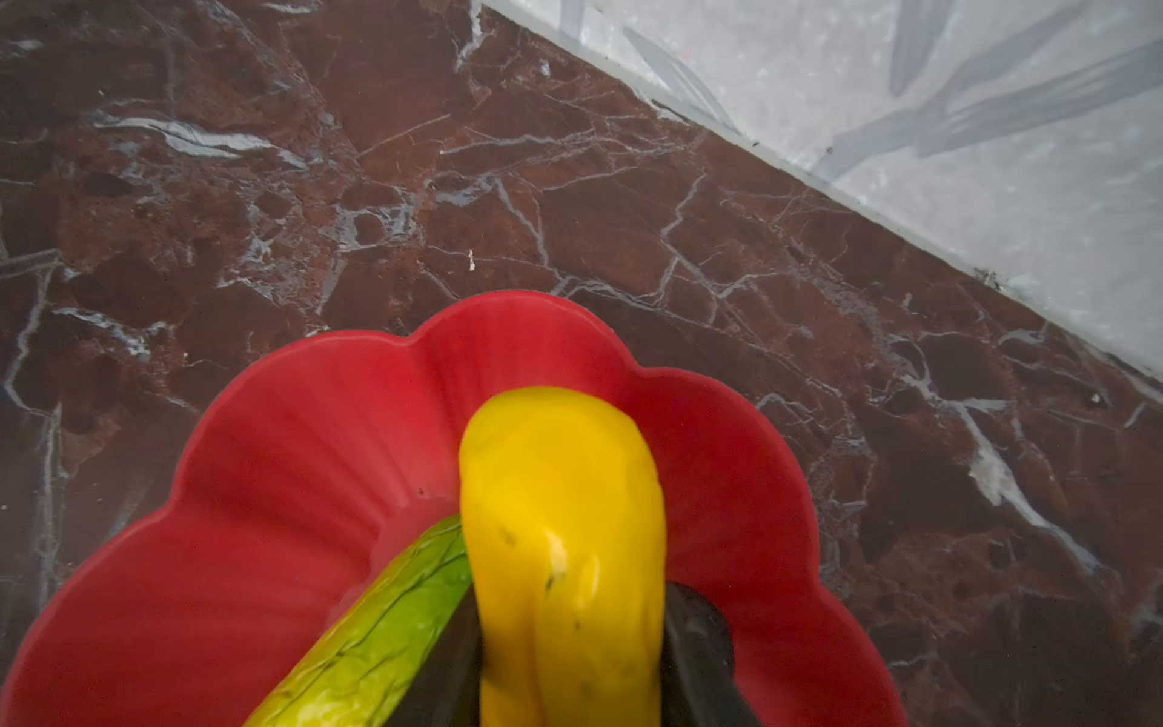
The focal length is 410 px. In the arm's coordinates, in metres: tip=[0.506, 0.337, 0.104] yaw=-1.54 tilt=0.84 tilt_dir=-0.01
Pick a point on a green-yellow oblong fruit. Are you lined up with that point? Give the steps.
Green-yellow oblong fruit: pixel (377, 643)
Where the gripper would land, going straight down: (561, 600)
Offset right in the picture ≈ -0.054 m
Offset up in the picture ≈ -0.014 m
Picture right, in the arm's axes = (cos(yaw), sin(yaw)) = (cos(-1.54), sin(-1.54)) = (0.031, -1.000)
Picture up, in the arm's axes = (-sin(yaw), cos(yaw)) = (1.000, 0.031)
Move = offset right * picture right + offset up * picture up = -0.054 * (0.031, -1.000) + (-0.014) * (1.000, 0.031) = (-0.016, 0.054) m
Target = tip + move = (0.506, 0.337) + (-0.016, 0.054) = (0.490, 0.391) m
Length of the move = sqrt((-0.016)^2 + 0.054^2) = 0.056 m
Lined up (within 0.02 m)? 0.056 >= 0.02, so no
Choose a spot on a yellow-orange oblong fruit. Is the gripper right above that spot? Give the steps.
Yellow-orange oblong fruit: pixel (561, 503)
Where the gripper would land, going straight down: (561, 600)
Offset right in the picture ≈ -0.001 m
Offset up in the picture ≈ 0.018 m
Picture right, in the arm's axes = (cos(yaw), sin(yaw)) = (cos(-1.54), sin(-1.54)) = (0.031, -1.000)
Picture up, in the arm's axes = (-sin(yaw), cos(yaw)) = (1.000, 0.031)
Move = offset right * picture right + offset up * picture up = -0.001 * (0.031, -1.000) + 0.018 * (1.000, 0.031) = (0.018, 0.002) m
Target = tip + move = (0.506, 0.337) + (0.018, 0.002) = (0.524, 0.339) m
Length of the move = sqrt(0.018^2 + 0.002^2) = 0.018 m
Lined up (within 0.02 m)? 0.018 < 0.02, so yes
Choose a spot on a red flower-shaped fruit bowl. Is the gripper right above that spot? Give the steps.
Red flower-shaped fruit bowl: pixel (283, 471)
Where the gripper would land, going straight down: (561, 600)
Offset right in the picture ≈ -0.101 m
Offset up in the picture ≈ 0.035 m
Picture right, in the arm's axes = (cos(yaw), sin(yaw)) = (cos(-1.54), sin(-1.54)) = (0.031, -1.000)
Picture up, in the arm's axes = (-sin(yaw), cos(yaw)) = (1.000, 0.031)
Move = offset right * picture right + offset up * picture up = -0.101 * (0.031, -1.000) + 0.035 * (1.000, 0.031) = (0.032, 0.102) m
Target = tip + move = (0.506, 0.337) + (0.032, 0.102) = (0.538, 0.439) m
Length of the move = sqrt(0.032^2 + 0.102^2) = 0.107 m
Lined up (within 0.02 m)? 0.107 >= 0.02, so no
